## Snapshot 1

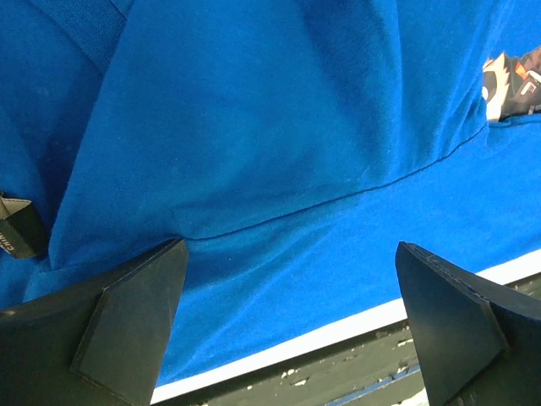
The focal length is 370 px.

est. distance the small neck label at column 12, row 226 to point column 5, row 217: 3 millimetres.
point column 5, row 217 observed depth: 118 millimetres.
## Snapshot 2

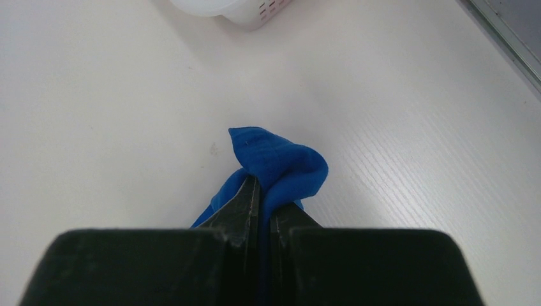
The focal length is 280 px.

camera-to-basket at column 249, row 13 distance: 219 millimetres.
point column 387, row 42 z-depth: 259 millimetres.
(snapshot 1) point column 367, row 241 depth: 200 millimetres.
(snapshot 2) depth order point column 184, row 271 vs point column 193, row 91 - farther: Point column 193, row 91.
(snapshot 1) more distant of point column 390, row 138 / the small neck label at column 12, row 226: Point column 390, row 138.
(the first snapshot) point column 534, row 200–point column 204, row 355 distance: 250 millimetres.
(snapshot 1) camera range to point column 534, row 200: 254 millimetres.
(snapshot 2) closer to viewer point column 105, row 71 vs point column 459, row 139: Point column 459, row 139.
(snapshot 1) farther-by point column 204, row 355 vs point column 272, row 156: 48 millimetres.
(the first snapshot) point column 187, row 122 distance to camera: 125 millimetres.
